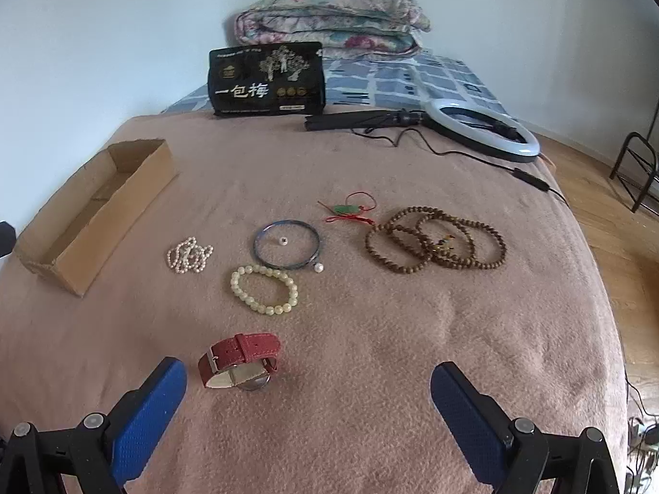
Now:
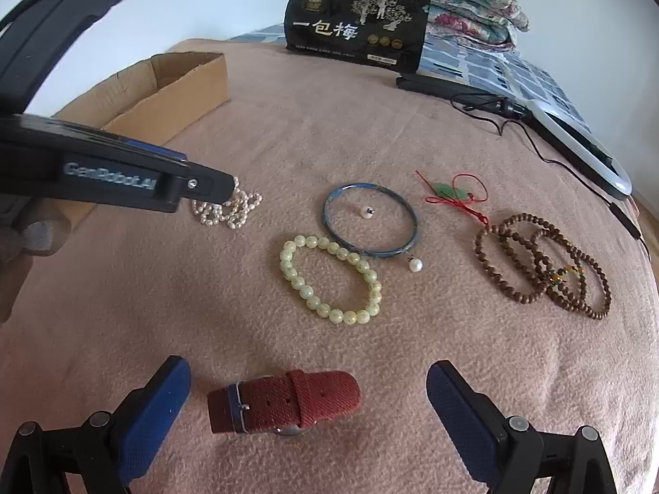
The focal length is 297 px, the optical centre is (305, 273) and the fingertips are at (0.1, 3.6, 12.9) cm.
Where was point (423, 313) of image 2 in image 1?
[328, 297]
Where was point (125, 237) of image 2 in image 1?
[126, 292]
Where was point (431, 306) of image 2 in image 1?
[333, 291]
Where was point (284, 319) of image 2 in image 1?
[239, 320]
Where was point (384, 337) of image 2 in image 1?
[303, 317]
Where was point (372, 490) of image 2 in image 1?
[314, 414]
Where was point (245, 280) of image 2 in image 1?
[211, 302]
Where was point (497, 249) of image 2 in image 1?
[385, 241]
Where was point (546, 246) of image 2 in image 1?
[433, 226]
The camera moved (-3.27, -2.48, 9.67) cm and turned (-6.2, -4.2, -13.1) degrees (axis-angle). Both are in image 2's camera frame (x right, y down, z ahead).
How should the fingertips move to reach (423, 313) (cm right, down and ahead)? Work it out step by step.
In image 1: (328, 297)
Lens distortion: too large to triangulate
Depth ≈ 16.6 cm
Right of the camera ≈ 7.1 cm
Down from the camera ≈ 2.4 cm
From the fingertips = (right, down, depth) − fingertips = (7.1, 2.4, 16.6) − (0.1, 3.6, 12.9) = (7.0, -1.2, 3.7) cm
Between the fingers? no
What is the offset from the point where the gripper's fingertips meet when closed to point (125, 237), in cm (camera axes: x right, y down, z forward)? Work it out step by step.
In image 1: (126, 292)
Lens distortion: too large to triangulate
Depth ≈ 20.0 cm
Right of the camera ≈ -14.1 cm
Down from the camera ≈ -2.8 cm
From the fingertips = (right, down, depth) − fingertips = (-14.1, -2.8, 20.0) − (0.1, 3.6, 12.9) = (-14.2, -6.4, 7.1) cm
Between the fingers? no
